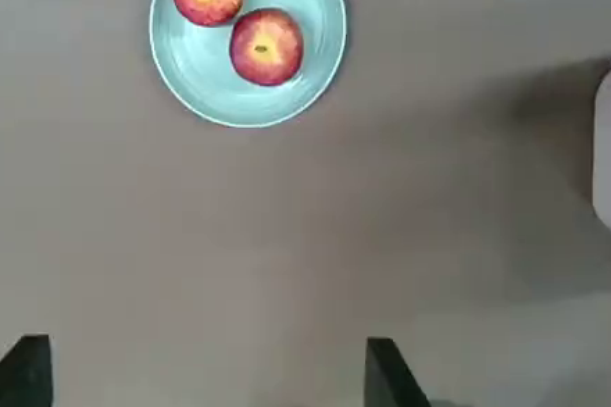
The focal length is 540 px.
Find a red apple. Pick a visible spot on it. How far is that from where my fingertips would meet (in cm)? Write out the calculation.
Where the fingertips would meet: pixel (211, 346), depth: about 15.6 cm
Red apple: pixel (267, 38), depth: about 50.2 cm
Forward = object depth - fingertip depth = 50.2 - 15.6 = 34.6 cm
Right of the fingertips: about 3.4 cm
Down from the fingertips: about -17.5 cm
Straight-line distance = sqrt(forward^2 + right^2 + down^2) = sqrt(34.6^2 + 3.4^2 + (-17.5)^2) = 38.9 cm
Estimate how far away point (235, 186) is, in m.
0.621
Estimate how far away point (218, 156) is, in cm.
61.1
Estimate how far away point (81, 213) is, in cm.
64.4
